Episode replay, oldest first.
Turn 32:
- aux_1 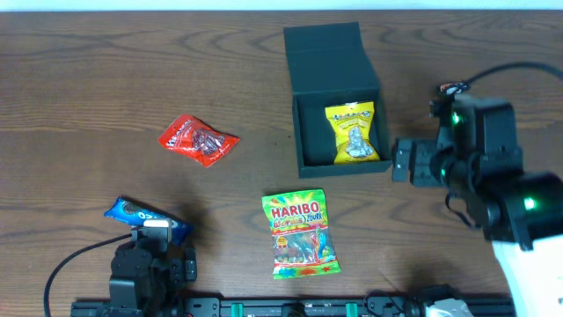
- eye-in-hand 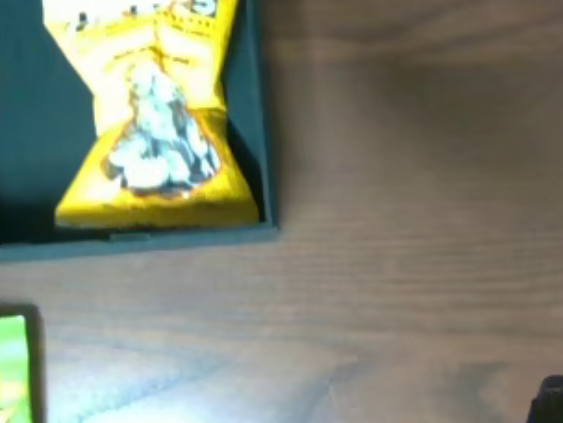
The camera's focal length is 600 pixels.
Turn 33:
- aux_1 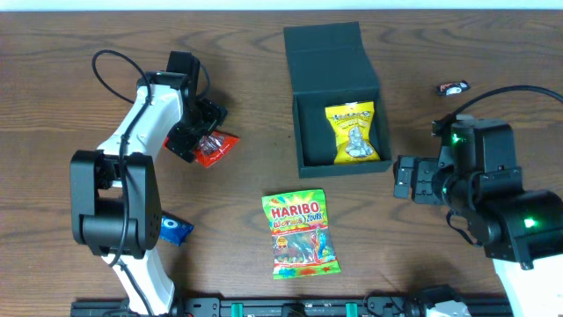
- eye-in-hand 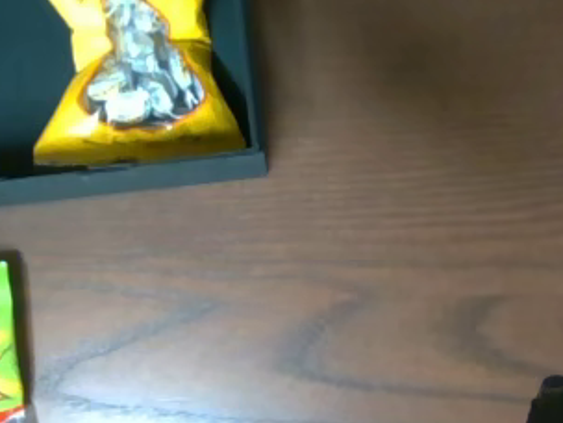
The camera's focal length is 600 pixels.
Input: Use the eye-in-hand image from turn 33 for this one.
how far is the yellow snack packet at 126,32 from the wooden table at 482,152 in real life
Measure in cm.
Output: The distance is about 20.7 centimetres.
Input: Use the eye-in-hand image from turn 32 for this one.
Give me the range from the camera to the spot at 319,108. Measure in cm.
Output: The camera is 37.0 centimetres from the spot at 319,108.
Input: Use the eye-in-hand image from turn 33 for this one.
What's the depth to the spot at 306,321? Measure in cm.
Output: Its depth is about 33.9 centimetres.
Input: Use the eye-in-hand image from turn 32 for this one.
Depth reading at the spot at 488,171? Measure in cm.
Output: Roughly 36.6 centimetres from the viewpoint.
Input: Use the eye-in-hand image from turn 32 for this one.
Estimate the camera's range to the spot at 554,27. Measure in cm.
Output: Close to 37.8 centimetres.
